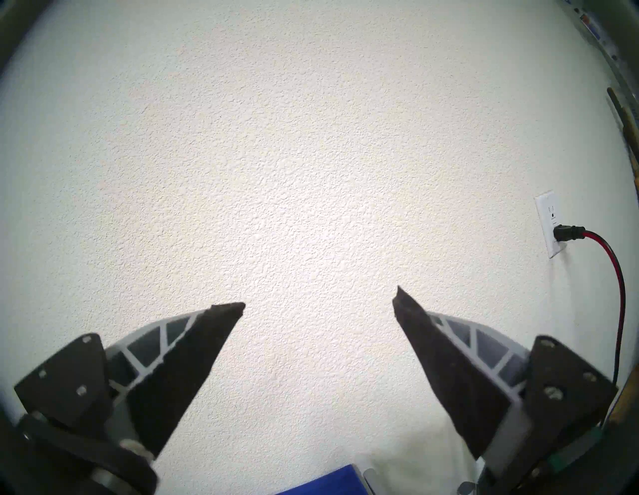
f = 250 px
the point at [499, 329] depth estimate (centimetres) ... 33
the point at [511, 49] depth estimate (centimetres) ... 39
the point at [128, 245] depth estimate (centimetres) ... 25
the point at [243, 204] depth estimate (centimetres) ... 28
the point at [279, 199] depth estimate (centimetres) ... 29
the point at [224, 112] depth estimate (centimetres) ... 28
